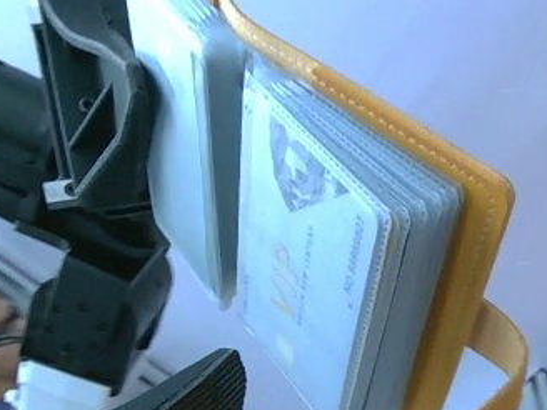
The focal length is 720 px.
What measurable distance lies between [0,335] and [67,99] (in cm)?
50.6

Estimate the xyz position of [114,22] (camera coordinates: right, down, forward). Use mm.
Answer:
(-57, -68, 299)

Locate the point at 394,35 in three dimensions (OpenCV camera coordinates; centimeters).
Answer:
(11.0, -15.2, 65.4)

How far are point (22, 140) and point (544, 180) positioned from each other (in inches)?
18.61

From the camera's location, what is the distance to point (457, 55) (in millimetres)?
648

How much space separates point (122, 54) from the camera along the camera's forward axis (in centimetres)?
23.8

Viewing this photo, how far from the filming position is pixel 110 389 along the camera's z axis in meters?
0.422

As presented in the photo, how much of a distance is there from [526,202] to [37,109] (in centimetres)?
46.4

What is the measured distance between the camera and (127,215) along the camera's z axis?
14.87 inches

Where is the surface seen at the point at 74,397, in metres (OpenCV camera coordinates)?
(-0.105, 0.106, 0.414)

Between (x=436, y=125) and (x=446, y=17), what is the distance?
98 mm

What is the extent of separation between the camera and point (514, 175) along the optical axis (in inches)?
26.56

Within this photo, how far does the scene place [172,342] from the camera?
79.8cm

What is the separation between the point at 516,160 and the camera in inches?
26.33

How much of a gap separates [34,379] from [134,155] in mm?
209

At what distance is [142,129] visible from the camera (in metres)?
0.238

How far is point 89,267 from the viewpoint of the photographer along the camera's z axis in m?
0.405

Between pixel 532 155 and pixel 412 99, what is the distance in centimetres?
12.8
